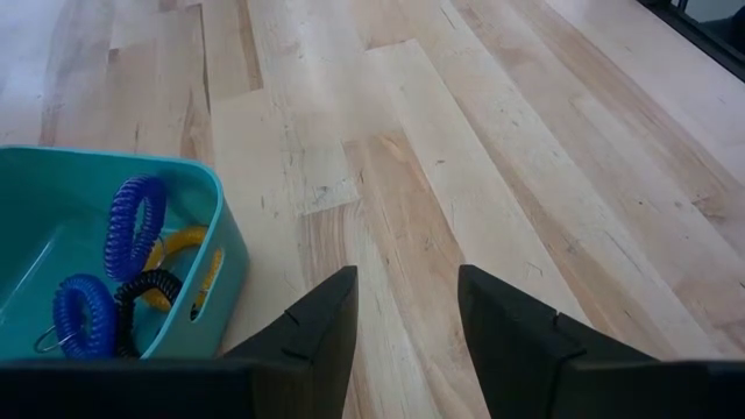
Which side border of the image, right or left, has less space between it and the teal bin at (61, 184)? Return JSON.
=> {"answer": "left"}
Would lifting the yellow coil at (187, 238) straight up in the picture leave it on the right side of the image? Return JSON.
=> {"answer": "no"}
